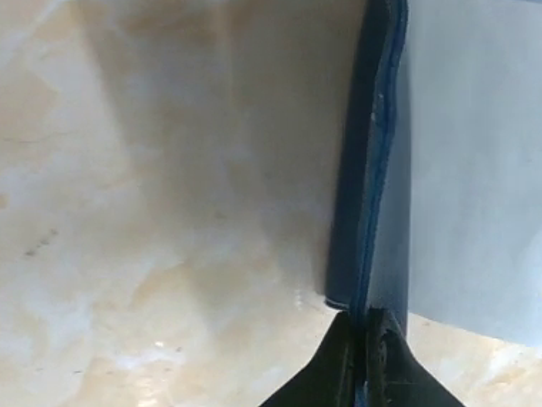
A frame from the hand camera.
<question>Guess how far point (99, 379) is from the lens.
A. 15 in B. 7 in</question>
<answer>B</answer>
<question>depth of point (16, 10)
A. 5 in B. 9 in</question>
<answer>A</answer>
<question>I need to know: is point (464, 333) over 20 in from the camera?
A. Yes B. No</question>
<answer>B</answer>
<question>depth from camera for point (39, 269)
A. 13 in B. 6 in</question>
<answer>B</answer>
<question>I'd like to know the distance between point (127, 34) and point (464, 333).
A. 7 in B. 3 in</question>
<answer>A</answer>
<question>Tell me which of point (264, 379) and point (127, 34) sits nearer to the lens.
A. point (264, 379) B. point (127, 34)</question>
<answer>B</answer>
